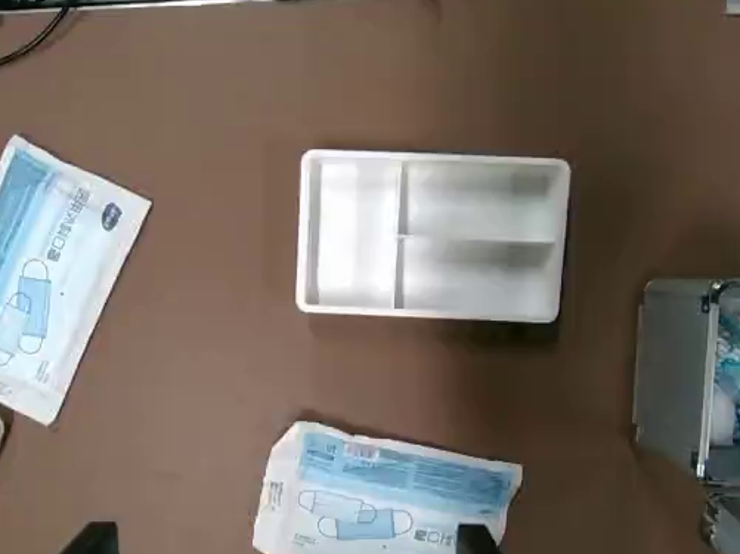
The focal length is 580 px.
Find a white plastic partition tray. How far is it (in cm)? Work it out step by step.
Pixel: (429, 235)
Edge pixels: (300, 230), (563, 241)
Apparent size = √((563 − 300)² + (241 − 230)²) = 263 px
Real size ≈ 23.7 cm
Depth = focal length × real size ÷ apparent size = 580 × 23.7 ÷ 263 = 52.3 cm
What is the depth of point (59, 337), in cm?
56.4
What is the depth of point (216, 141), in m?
0.542
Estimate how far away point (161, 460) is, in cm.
57.8
